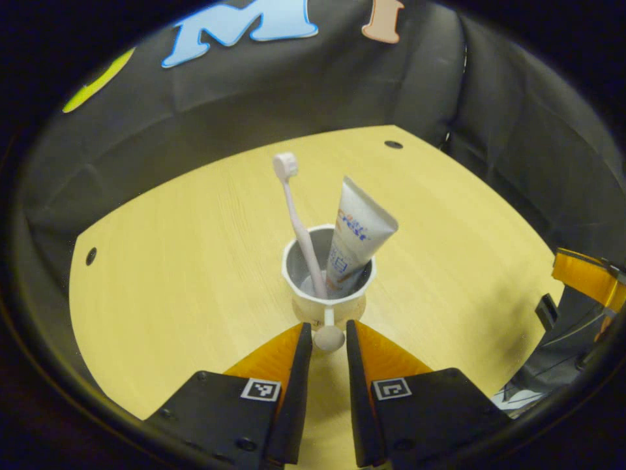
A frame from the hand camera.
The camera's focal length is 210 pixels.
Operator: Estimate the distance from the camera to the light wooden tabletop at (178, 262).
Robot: Somewhere near 0.308 meters.
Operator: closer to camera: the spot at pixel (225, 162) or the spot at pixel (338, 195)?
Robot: The spot at pixel (338, 195) is in front.
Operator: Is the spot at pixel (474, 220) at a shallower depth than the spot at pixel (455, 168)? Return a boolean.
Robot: true
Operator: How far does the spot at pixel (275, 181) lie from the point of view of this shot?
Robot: Around 0.426 meters.
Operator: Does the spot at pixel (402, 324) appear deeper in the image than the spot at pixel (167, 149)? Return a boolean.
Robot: false
